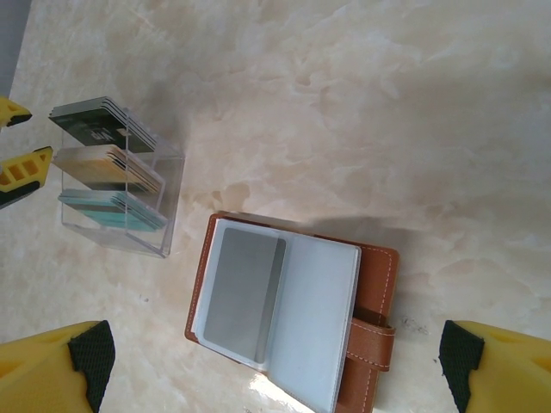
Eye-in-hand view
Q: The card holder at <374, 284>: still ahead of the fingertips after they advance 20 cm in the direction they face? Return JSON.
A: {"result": false}
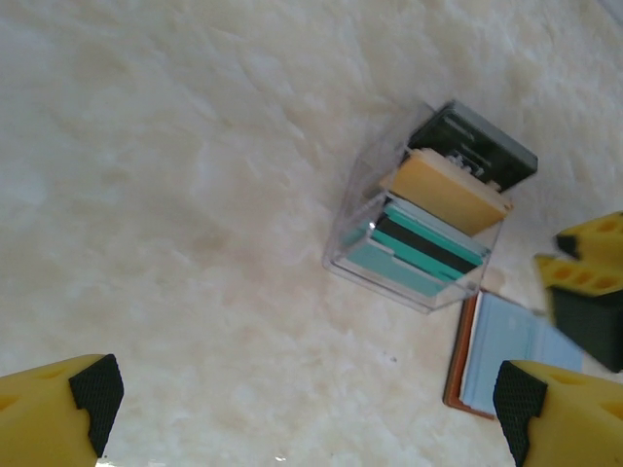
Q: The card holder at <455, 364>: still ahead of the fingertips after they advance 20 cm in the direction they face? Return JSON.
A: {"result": false}
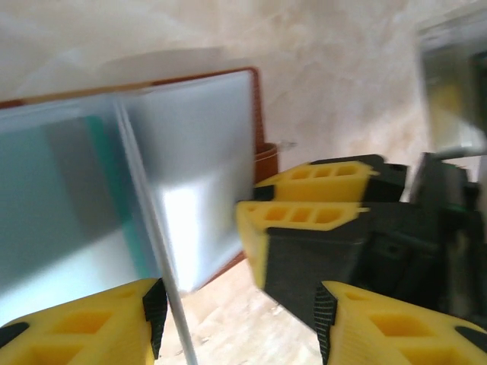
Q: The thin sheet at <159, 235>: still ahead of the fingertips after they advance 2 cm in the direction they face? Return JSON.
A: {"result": true}
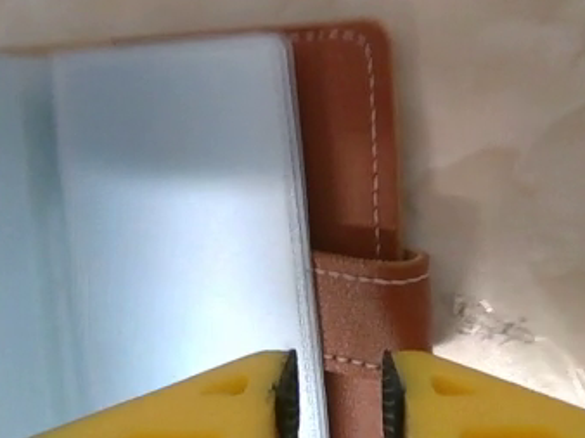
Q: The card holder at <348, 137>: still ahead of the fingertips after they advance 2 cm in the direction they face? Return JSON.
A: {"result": true}
